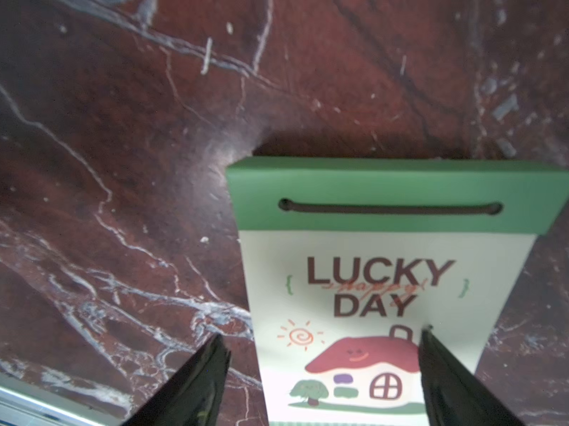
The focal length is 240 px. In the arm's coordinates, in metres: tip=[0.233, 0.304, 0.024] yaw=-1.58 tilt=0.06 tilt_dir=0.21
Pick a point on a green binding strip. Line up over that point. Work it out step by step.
Green binding strip: pixel (533, 188)
Spot straight below the gripper: (321, 343)
Gap right in the image ~ 0.055 m
Gap up in the image ~ 0.064 m
Image right, in the arm's axes = (cos(yaw), sin(yaw)) = (cos(-1.58), sin(-1.58)) = (-0.009, -1.000)
Image up, in the arm's axes = (-sin(yaw), cos(yaw)) = (1.000, -0.009)
Move = gap right * image right + gap up * image up = 0.055 * (-0.009, -1.000) + 0.064 * (1.000, -0.009) = (0.064, -0.056) m
Target = tip + move = (0.233, 0.304) + (0.064, -0.056) = (0.297, 0.248) m
Distance to move = sqrt(0.064**2 + (-0.056)**2) = 0.085 m
Lined up before the move (within 0.02 m)? 0.085 >= 0.02, so no
